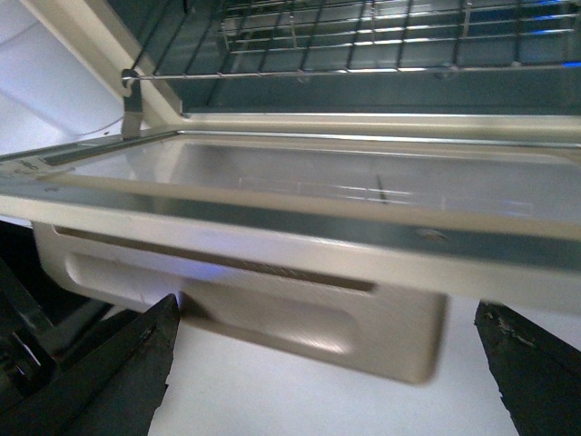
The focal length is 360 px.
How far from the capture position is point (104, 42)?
0.703 ft

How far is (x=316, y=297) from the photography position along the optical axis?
0.09m

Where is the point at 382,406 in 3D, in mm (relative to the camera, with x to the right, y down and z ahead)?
(48, 97, 188)

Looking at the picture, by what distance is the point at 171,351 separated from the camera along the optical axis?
3.64 inches

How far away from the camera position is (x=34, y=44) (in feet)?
0.84

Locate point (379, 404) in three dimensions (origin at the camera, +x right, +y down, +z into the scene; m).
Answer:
(0.046, 0.096, 0.189)

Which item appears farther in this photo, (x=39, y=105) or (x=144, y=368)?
(x=39, y=105)

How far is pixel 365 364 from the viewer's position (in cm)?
9.1

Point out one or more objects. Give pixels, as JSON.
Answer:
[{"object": "oven", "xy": [363, 222]}]

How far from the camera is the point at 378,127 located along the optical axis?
207 millimetres

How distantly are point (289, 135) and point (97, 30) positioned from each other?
12.6 centimetres

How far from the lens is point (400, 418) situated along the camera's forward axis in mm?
184

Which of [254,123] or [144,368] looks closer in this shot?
[144,368]

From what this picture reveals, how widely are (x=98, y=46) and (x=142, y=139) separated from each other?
0.196 ft

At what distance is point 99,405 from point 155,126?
22.7cm

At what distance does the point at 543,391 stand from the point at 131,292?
11.0cm

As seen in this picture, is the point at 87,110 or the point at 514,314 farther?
the point at 87,110

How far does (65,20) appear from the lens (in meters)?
0.20
